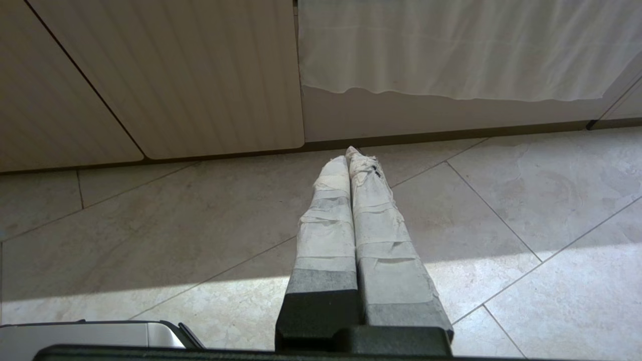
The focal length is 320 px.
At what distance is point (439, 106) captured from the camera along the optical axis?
2.658 feet

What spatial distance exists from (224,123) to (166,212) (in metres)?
0.280

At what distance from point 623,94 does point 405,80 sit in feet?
2.073

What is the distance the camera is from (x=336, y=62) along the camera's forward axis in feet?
2.187

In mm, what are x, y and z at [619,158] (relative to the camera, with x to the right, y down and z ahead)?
(853, -74, 919)

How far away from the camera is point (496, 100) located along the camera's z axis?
806 mm

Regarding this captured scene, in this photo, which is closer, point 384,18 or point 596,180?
point 384,18

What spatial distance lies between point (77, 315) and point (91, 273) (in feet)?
0.300

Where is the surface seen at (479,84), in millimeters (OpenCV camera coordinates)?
(357, -228, 735)

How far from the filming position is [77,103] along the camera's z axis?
0.677m

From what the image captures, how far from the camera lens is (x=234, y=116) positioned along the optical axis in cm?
75.4

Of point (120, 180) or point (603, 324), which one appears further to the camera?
point (120, 180)

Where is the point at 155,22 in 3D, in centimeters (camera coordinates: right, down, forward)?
(-29.1, -27.9, 55.0)

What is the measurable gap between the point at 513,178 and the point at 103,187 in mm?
1118

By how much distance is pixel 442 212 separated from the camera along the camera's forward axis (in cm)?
81.6

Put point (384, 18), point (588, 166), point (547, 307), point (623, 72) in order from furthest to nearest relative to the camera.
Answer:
point (588, 166), point (623, 72), point (547, 307), point (384, 18)

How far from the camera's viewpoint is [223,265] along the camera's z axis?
0.746 meters

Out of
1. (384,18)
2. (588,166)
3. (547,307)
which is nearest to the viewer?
(384,18)

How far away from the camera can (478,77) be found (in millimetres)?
720

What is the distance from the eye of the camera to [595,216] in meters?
0.814

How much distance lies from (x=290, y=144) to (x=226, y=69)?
271mm

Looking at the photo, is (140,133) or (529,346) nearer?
(529,346)

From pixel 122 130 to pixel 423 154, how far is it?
0.779m
